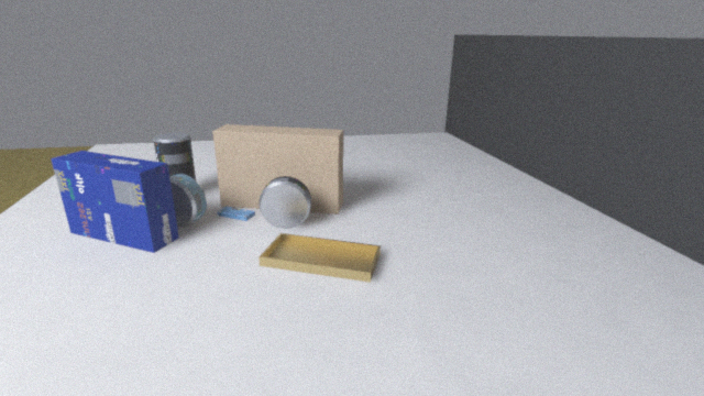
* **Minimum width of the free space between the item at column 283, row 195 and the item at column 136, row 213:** 128 mm
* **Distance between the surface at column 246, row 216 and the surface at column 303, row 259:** 177 mm
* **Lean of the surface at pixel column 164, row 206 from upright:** 0 degrees
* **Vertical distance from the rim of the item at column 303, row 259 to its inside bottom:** 11 mm
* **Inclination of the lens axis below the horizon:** 22 degrees
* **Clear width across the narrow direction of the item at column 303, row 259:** 72 mm
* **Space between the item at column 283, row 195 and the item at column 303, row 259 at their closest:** 41 mm
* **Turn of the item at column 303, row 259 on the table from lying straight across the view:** 14 degrees
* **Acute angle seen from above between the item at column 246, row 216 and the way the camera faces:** 71 degrees
